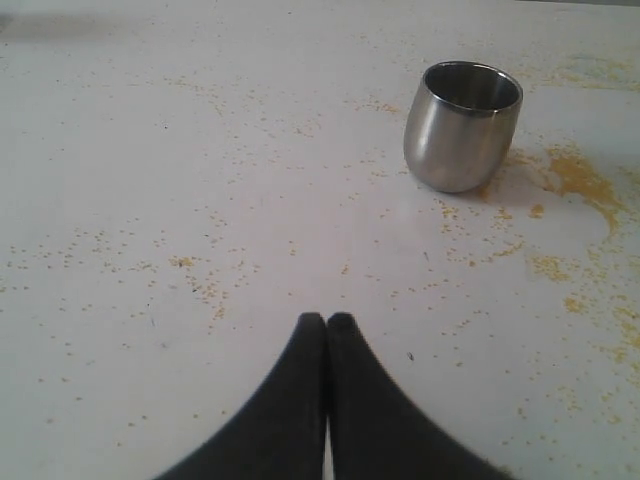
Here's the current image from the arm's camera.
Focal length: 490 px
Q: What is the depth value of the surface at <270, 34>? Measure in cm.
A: 54 cm, roughly.
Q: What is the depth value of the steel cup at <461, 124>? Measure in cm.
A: 31 cm, roughly.
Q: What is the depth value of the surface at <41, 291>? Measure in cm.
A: 27 cm, roughly.
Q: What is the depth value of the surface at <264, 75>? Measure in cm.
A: 47 cm, roughly.
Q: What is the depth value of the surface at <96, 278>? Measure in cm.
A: 28 cm, roughly.
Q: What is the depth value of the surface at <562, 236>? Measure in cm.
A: 33 cm, roughly.
